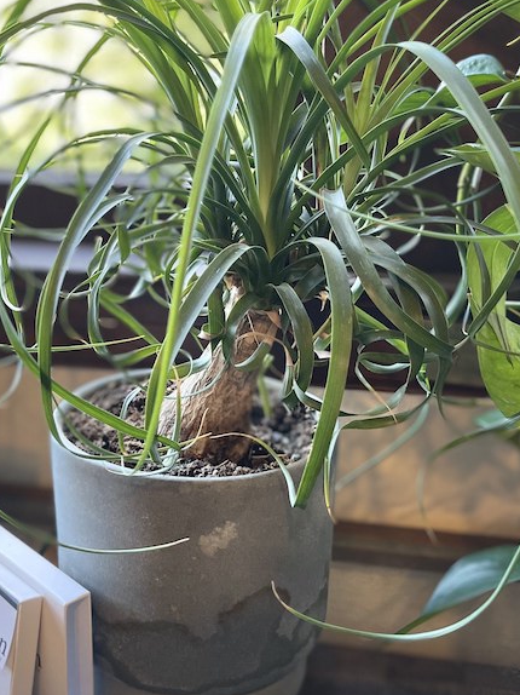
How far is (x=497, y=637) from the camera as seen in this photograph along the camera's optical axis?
33.5 inches

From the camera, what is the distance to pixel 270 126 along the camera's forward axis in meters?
0.57

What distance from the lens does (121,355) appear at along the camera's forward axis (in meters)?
0.83

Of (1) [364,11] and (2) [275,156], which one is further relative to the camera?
(1) [364,11]

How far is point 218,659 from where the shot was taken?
64cm

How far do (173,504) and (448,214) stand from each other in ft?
1.24

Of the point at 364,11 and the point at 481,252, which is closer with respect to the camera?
the point at 481,252

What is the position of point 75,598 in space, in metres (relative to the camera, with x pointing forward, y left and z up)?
(0.63, 0.11, -0.15)

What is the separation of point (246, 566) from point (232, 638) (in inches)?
2.0

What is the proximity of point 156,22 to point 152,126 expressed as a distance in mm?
238

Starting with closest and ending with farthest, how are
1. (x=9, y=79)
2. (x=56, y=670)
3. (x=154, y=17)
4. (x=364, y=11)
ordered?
(x=154, y=17) < (x=56, y=670) < (x=364, y=11) < (x=9, y=79)

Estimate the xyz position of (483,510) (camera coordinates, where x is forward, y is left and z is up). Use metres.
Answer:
(0.90, -0.19, -0.14)

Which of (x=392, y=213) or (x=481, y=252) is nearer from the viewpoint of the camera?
(x=481, y=252)

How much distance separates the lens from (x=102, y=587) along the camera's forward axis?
0.64m

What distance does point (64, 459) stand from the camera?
630mm

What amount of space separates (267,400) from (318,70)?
31cm

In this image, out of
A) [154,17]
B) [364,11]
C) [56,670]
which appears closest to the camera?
[154,17]

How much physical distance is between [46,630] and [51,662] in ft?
0.08

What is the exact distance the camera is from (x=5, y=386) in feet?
3.13

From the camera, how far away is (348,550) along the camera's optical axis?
2.92 ft

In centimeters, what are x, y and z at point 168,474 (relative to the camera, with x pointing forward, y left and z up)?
(61, 5, -7)

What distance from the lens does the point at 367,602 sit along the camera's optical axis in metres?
0.87

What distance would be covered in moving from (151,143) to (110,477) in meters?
0.21
